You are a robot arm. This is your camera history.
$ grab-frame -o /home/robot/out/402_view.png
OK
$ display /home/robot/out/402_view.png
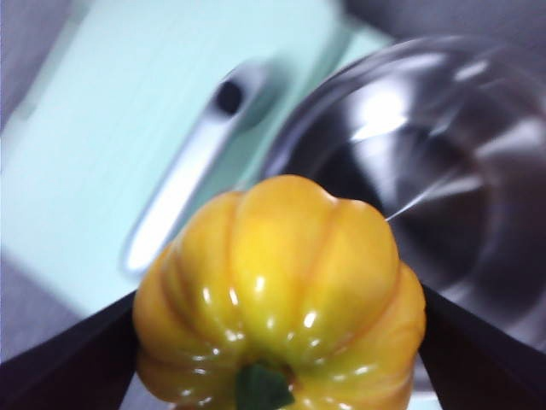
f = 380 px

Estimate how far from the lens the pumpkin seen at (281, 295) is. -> 3.2 in.
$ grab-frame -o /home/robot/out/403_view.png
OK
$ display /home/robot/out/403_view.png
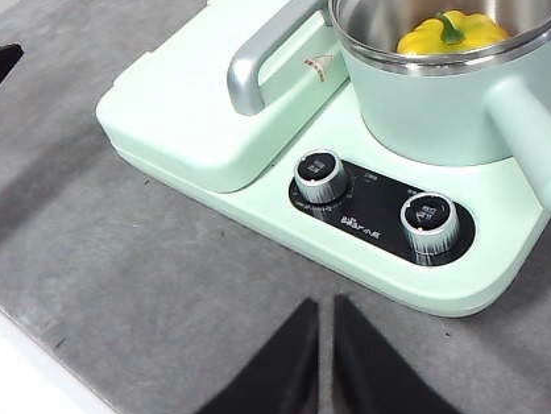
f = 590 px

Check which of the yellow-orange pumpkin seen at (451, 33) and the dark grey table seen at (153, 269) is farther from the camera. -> The dark grey table.
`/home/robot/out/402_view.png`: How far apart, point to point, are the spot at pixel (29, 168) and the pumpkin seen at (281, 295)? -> 10.1 in.
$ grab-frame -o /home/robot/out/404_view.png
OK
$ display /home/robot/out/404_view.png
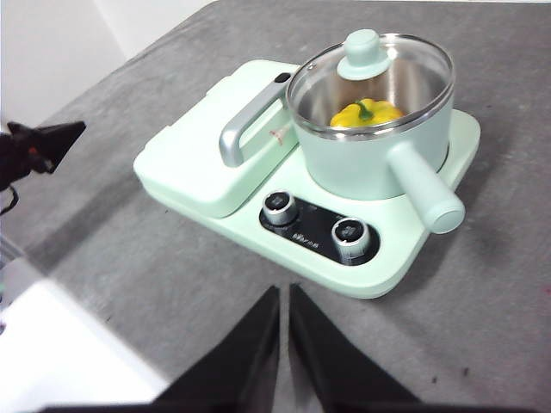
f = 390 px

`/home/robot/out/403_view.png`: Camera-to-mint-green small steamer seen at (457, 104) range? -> 13.4 in.
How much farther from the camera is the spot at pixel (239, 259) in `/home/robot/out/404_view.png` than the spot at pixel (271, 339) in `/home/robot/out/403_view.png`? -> 13.7 in.
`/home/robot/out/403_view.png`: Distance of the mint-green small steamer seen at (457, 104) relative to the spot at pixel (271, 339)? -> 10.7 in.
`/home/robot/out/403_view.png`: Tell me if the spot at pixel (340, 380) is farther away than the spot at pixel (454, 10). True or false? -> False.
